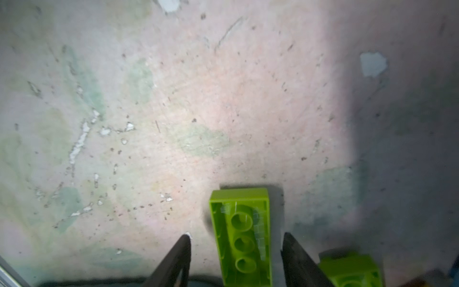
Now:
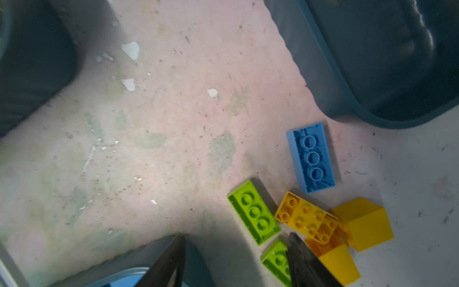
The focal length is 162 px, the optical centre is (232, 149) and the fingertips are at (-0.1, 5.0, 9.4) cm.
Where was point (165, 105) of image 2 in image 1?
[244, 70]
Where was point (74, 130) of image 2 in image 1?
[43, 82]
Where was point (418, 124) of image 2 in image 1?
out of view
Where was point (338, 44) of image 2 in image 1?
out of view
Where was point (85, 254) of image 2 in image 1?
[85, 265]
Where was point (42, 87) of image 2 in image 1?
out of view
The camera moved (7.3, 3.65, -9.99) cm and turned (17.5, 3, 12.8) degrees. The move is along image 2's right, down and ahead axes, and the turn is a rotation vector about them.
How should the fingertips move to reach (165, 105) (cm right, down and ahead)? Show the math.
Match in image 1: (244, 70)
Lens distortion: small
Without the rotation = (244, 70) rotated by (-17.5, -3, -12.8) degrees = (224, 125)
Shift in x = 224 - 165 = 59 px
Pixels from centre = 224 - 232 = -8 px
Depth = (focal length * move right - pixels from centre * move ahead) / shift = (162 * 7.3 - (-8) * (-9.99)) / 59 = (1182.6 - 79.92) / 59 = 1102.68 / 59 = 18.7 cm
Right of the camera: about -7.8 cm
Down from the camera: about -4.7 cm
From the fingertips = (right, down, depth) - fingertips = (-7.8, -4.7, 18.7) - (-0.1, 5.0, 9.4) = (-7.7, -9.7, 9.3) cm
If I closed now, would that point be between the fingertips? no
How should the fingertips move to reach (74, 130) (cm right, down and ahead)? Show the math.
Match in image 1: (43, 82)
Lens distortion: small
Without the rotation = (43, 82) rotated by (-17.5, -3, -12.8) degrees = (25, 176)
Shift in x = 25 - 74 = -49 px
Pixels from centre = 25 - 232 = -207 px
Depth = (focal length * move right - pixels from centre * move ahead) / shift = (162 * 7.3 - (-207) * (-9.99)) / (-49) = (1182.6 - 2067.93) / (-49) = -885.33 / (-49) = 18.1 cm
Right of the camera: about -17.8 cm
Down from the camera: about -2.0 cm
From the fingertips = (right, down, depth) - fingertips = (-17.8, -2.0, 18.1) - (-0.1, 5.0, 9.4) = (-17.7, -7.0, 8.7) cm
If I closed now, would that point be between the fingertips? no
